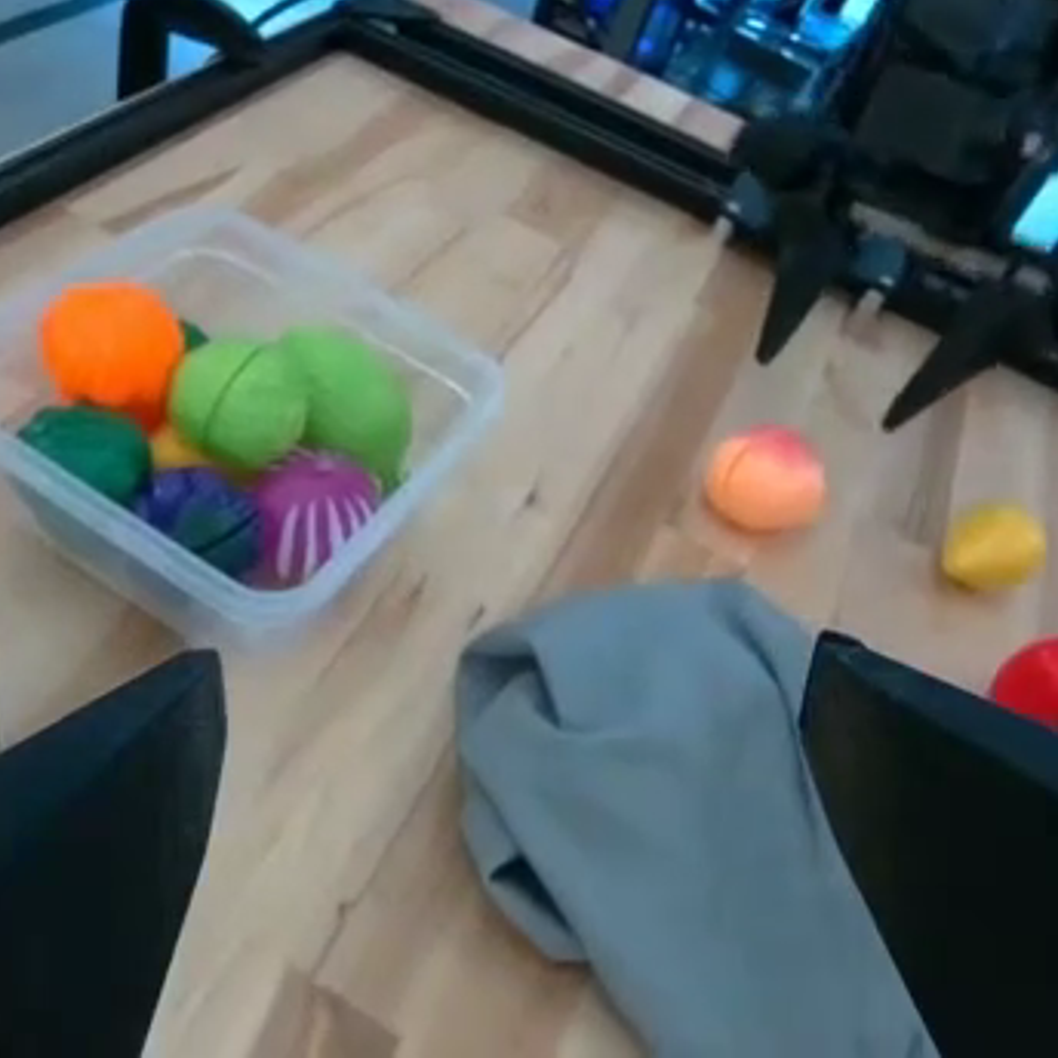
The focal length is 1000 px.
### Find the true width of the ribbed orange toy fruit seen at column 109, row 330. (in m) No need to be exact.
0.05

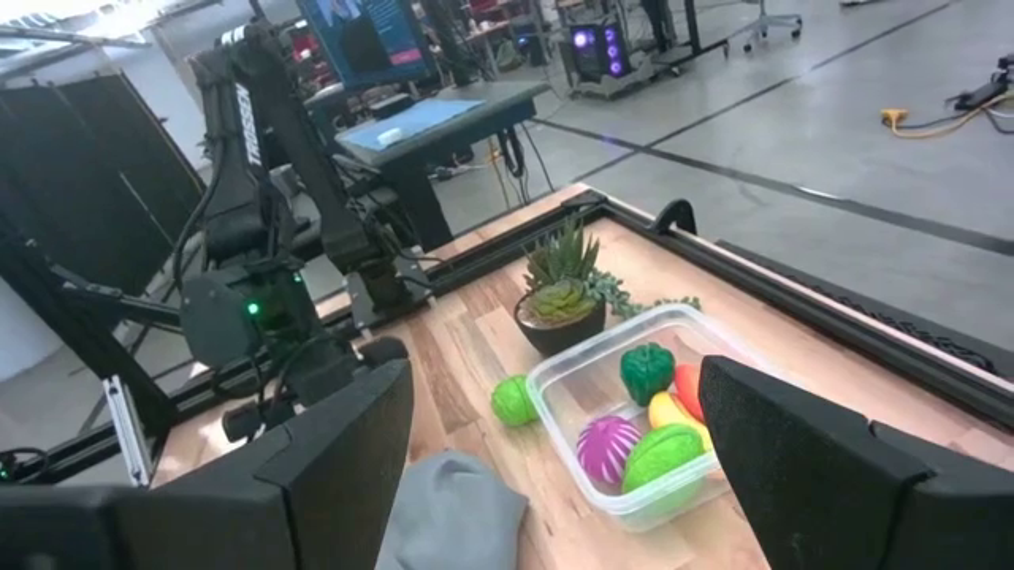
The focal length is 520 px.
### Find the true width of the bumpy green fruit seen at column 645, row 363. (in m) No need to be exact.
0.05

